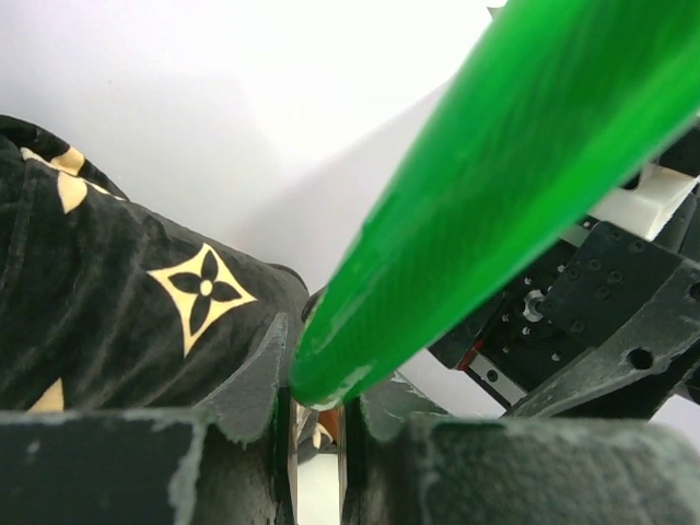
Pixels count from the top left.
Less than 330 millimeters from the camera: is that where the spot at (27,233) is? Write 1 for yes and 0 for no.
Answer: 0
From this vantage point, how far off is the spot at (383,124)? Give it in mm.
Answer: 969 millimeters
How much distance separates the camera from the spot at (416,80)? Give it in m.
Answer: 0.984 meters
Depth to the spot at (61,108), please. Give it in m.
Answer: 0.572 meters
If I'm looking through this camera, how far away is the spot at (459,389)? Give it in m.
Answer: 0.956 meters
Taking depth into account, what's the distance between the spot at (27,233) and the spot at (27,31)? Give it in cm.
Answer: 26.1 centimeters
